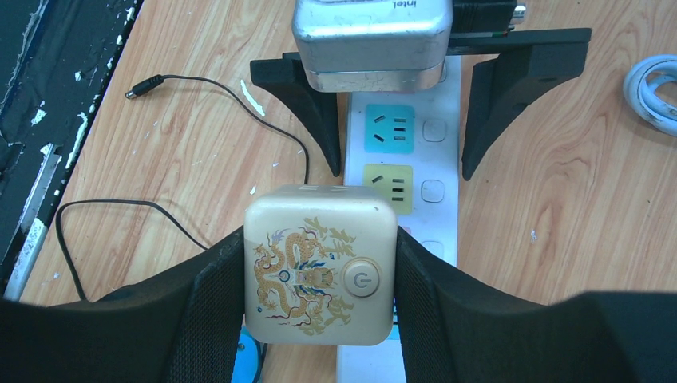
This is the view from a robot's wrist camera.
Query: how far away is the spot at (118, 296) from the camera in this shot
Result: ~7.7 cm
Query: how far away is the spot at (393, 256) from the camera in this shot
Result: ~12.4 cm
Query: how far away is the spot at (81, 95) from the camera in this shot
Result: ~26.8 cm
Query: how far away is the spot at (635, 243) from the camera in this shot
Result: ~26.4 cm
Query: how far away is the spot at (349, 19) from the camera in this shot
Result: ~8.7 cm
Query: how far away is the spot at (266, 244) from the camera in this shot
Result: ~12.2 cm
